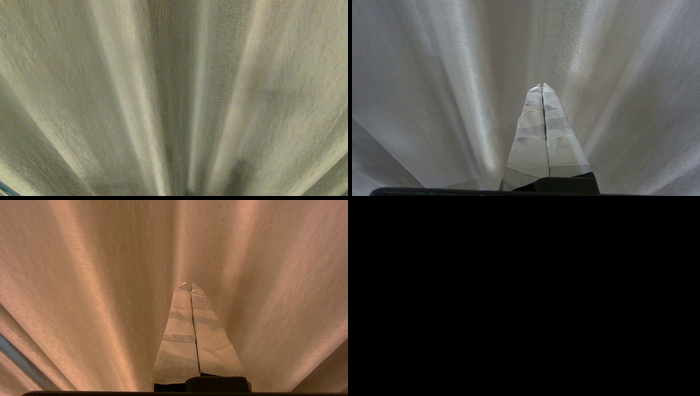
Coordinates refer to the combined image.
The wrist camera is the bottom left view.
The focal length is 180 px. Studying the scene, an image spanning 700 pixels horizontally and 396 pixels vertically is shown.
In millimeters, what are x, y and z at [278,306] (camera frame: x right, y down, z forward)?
(163, 9, 277)

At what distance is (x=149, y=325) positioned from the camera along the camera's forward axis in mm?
314

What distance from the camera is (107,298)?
0.920 ft

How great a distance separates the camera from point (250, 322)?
30.3cm

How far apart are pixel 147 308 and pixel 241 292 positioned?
0.500 ft

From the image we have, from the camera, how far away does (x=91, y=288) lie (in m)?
0.271

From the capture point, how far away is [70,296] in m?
0.279

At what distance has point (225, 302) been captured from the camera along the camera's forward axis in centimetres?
28.8

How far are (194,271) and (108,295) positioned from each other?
138mm

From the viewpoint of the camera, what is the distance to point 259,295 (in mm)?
272

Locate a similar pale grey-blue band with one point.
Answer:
[24,363]

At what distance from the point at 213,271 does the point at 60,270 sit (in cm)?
22.2

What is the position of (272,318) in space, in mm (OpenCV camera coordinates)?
(161, 30, 288)

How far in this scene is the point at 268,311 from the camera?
0.284 metres

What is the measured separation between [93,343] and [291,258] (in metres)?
0.360
